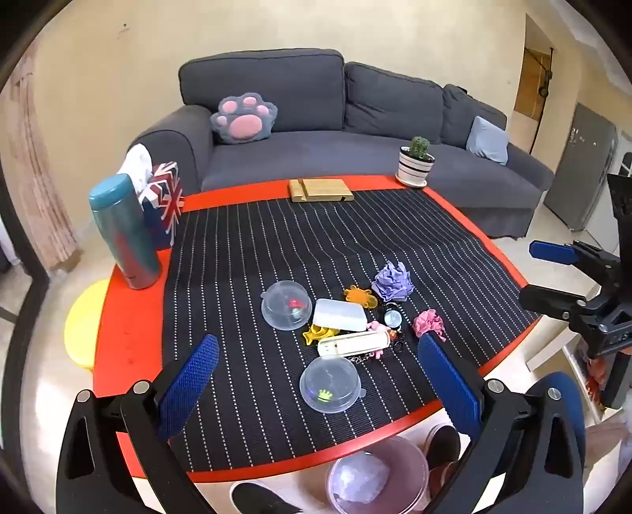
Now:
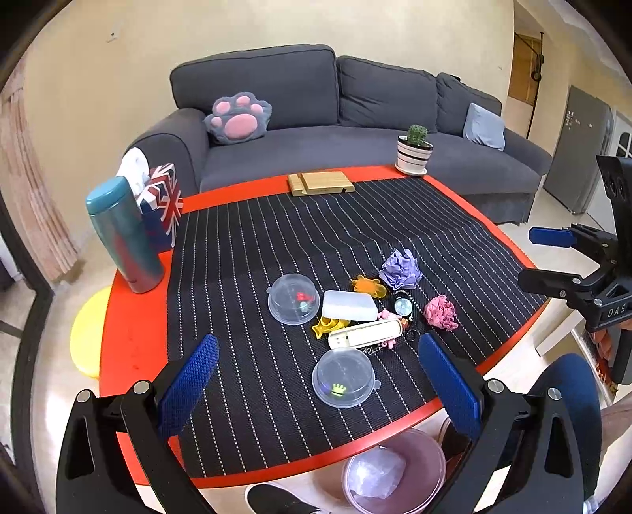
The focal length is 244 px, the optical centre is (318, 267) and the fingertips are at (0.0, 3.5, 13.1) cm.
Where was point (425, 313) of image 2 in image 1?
[414, 326]
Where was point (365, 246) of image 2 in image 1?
[359, 256]
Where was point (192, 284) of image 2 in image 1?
[188, 284]
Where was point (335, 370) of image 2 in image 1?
[322, 376]
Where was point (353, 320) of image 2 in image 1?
[343, 330]
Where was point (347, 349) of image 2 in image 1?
[335, 357]
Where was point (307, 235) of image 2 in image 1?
[304, 242]
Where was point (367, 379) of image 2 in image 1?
[353, 387]
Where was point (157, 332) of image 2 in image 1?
[152, 328]
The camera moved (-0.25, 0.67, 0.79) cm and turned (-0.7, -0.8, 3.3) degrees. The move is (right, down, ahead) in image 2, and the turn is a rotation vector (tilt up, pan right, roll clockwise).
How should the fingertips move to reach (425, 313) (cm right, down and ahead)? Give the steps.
In image 1: (414, 326)
Lens distortion: small
With the camera's turn undone = (414, 326) rotated by (0.7, 0.8, -3.3) degrees = (421, 317)
Shift in x = 421 - 425 = -4 px, too small to triangulate
Depth ≈ 26.5 cm
Right of the camera ≈ 12.6 cm
Down from the camera ≈ 5.4 cm
From the fingertips = (right, down, depth) - fingertips = (12.6, 5.4, 26.5) - (0.0, 3.5, 13.1) = (12.6, 1.9, 13.4) cm
Is that point where the fingertips would close? no
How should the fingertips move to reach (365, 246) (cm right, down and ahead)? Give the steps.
In image 1: (359, 256)
Lens distortion: small
With the camera's turn undone = (359, 256) rotated by (0.7, 0.8, -3.3) degrees = (362, 251)
Shift in y = 251 - 246 = 5 px, too small to triangulate
Depth ≈ 34.0 cm
Right of the camera = (x - centre x) · depth / focal length = (365 - 318) · 34.0 / 244 = 6.5 cm
Down from the camera = (y - centre y) · depth / focal length = (246 - 267) · 34.0 / 244 = -2.9 cm
From the fingertips = (right, down, depth) - fingertips = (6.5, -2.9, 34.0) - (0.0, 3.5, 13.1) = (6.5, -6.4, 20.9) cm
Is that point where the fingertips would close? no
